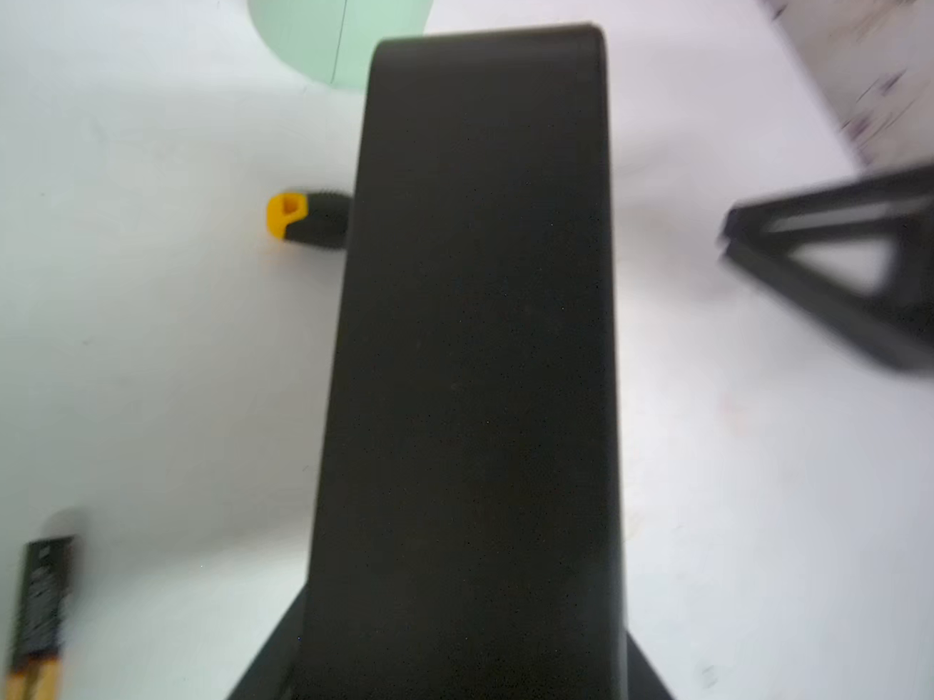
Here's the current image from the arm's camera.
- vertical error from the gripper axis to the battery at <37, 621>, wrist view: 2.7 inches down
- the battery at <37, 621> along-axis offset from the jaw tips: 1.4 inches
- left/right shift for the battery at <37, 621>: 5.4 inches to the left
